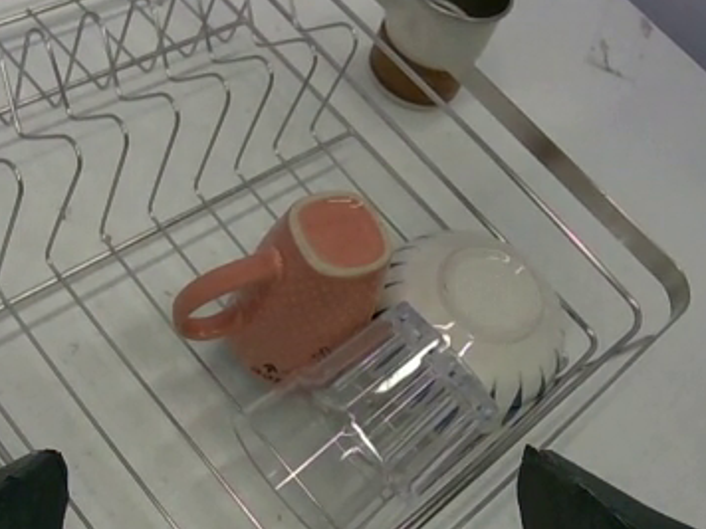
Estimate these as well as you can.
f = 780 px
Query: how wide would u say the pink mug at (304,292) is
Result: 5.4 cm
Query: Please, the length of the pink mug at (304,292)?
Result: 9.2 cm
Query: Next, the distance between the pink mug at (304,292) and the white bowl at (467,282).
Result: 9.7 cm
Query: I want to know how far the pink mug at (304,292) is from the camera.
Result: 32.4 cm
